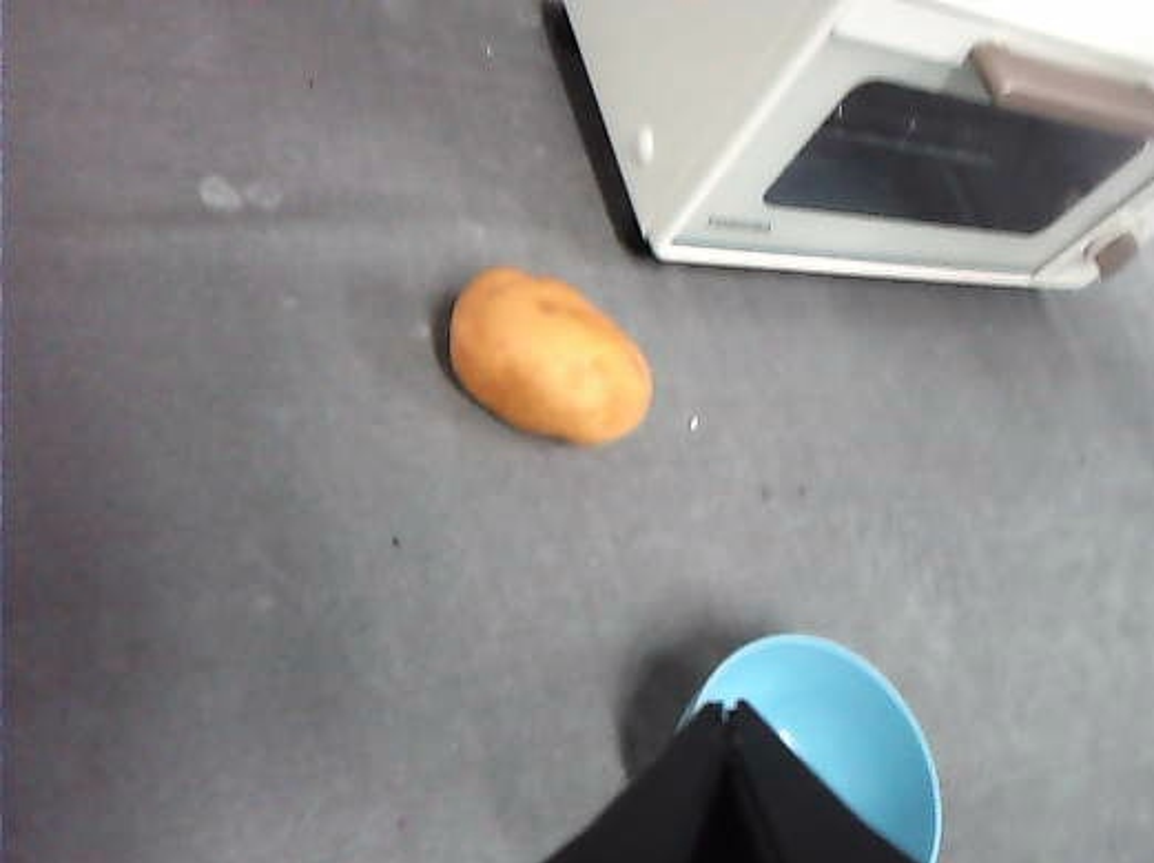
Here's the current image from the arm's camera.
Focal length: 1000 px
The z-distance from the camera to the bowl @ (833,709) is 17.4 inches.
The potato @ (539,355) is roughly 2.5 inches across.
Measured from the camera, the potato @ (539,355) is 16.6 inches away.
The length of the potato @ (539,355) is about 3.6 inches.
